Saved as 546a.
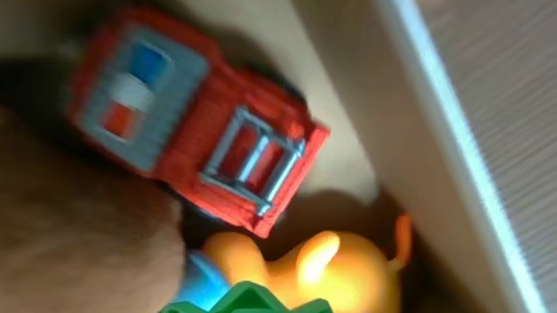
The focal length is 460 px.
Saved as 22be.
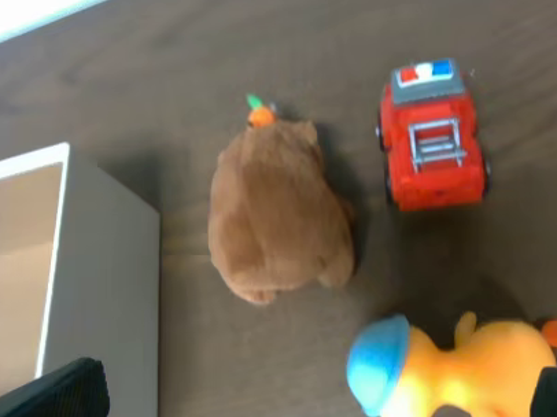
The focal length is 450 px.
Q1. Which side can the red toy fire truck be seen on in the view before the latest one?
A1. left

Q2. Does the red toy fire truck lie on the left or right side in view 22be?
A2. right

